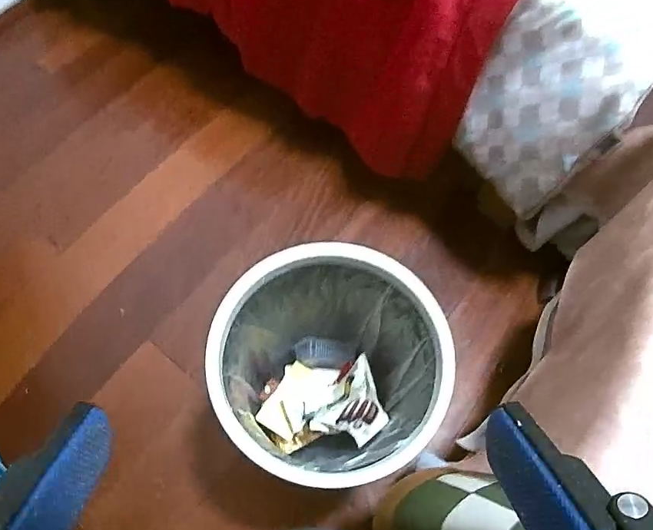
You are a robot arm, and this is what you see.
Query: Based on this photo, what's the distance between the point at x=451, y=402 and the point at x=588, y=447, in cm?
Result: around 42.0 centimeters
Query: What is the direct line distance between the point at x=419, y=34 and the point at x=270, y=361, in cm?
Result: around 47.8 centimeters
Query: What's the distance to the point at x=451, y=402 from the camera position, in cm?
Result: around 69.5 centimeters
